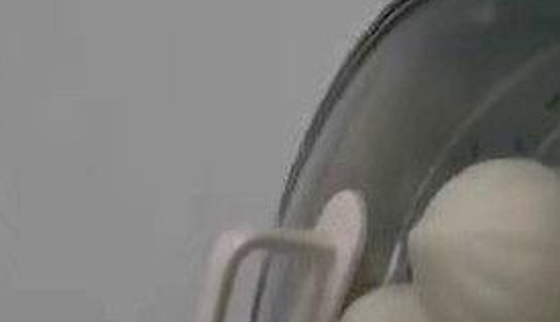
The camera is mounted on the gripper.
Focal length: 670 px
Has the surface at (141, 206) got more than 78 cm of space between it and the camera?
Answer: Nope
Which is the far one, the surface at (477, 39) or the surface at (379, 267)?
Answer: The surface at (379, 267) lies farther out.
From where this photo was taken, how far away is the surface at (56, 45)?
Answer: Depth: 48.6 cm.
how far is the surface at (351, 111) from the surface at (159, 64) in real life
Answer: I get 22.5 cm.
